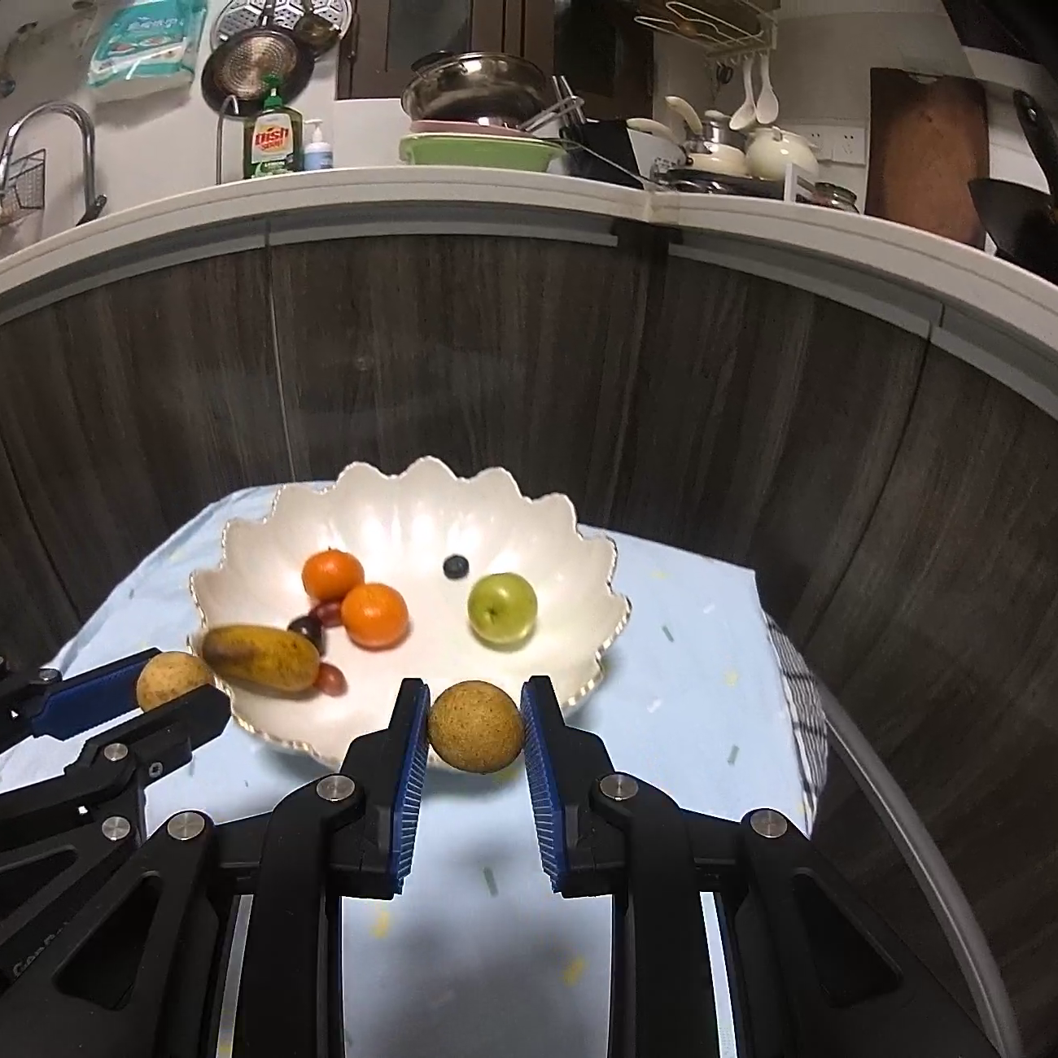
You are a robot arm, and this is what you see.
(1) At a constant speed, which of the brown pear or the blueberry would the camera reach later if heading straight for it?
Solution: the blueberry
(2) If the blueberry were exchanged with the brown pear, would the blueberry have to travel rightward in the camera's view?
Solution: no
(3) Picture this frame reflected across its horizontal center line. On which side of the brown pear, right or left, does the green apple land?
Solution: right
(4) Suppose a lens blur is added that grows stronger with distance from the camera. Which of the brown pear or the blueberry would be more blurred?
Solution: the blueberry
